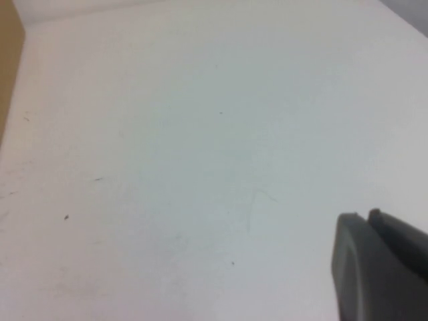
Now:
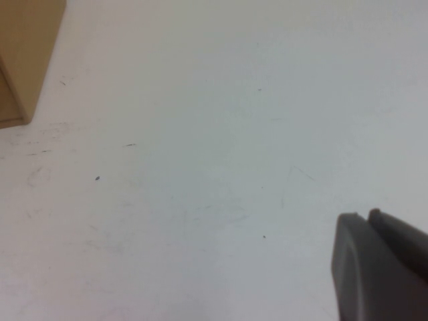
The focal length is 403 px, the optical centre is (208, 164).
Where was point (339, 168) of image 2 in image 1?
[300, 188]
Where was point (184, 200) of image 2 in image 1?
[154, 233]
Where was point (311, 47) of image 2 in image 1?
[269, 67]
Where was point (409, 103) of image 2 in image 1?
[363, 119]
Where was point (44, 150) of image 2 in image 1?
[11, 192]
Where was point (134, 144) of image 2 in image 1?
[101, 179]
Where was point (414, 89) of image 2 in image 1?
[367, 105]
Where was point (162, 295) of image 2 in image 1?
out of view
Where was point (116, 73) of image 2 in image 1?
[79, 105]
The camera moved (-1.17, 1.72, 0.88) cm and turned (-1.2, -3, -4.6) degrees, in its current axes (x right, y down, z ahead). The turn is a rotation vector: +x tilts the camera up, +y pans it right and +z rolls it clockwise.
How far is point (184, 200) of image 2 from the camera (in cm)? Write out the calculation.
Same point in image 1: (154, 233)
Lens distortion: small
With the camera's turn undone = (154, 233) rotated by (1.2, 3, 4.6) degrees = (171, 220)
Disparity in y = 220 - 200 = 20 px
Pixels from centre = 220 - 164 = 56 px
Depth = (focal length · move down - pixels from centre · move ahead) / disparity = (403 · 1.72 - 56 · 0.88) / 20 = (693.16 - 49.28) / 20 = 643.88 / 20 = 32.2 cm
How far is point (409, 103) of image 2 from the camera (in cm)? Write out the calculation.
Same point in image 1: (363, 119)
Lens distortion: small
With the camera's turn undone = (363, 119) rotated by (1.2, 3, 4.6) degrees = (392, 123)
Disparity in y = 123 - 103 = 20 px
Pixels from centre = 123 - 164 = -41 px
Depth = (focal length · move down - pixels from centre · move ahead) / disparity = (403 · 1.72 - (-41) · 0.88) / 20 = (693.16 - (-36.08)) / 20 = 729.24 / 20 = 36.5 cm
